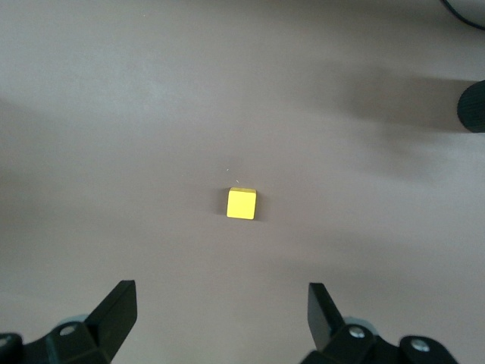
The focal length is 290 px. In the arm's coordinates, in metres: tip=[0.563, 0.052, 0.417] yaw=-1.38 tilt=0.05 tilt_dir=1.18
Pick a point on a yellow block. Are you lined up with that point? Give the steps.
Yellow block: pixel (241, 201)
Going straight down, the gripper lands at: (244, 197)
Offset right in the image ~ -0.006 m
Offset up in the image ~ -0.007 m
Image right, in the arm's axes = (cos(yaw), sin(yaw)) = (cos(-1.38), sin(-1.38)) = (0.190, -0.982)
Image up, in the arm's axes = (-sin(yaw), cos(yaw)) = (0.982, 0.190)
Move = offset right * image right + offset up * image up = -0.006 * (0.190, -0.982) + (-0.007) * (0.982, 0.190) = (-0.008, 0.005) m
New position = tip + move = (0.563, 0.052) + (-0.008, 0.005) = (0.555, 0.057) m
Length of the move = sqrt((-0.008)**2 + 0.005**2) = 0.009 m
Lined up (within 0.02 m)? 0.009 < 0.02, so yes
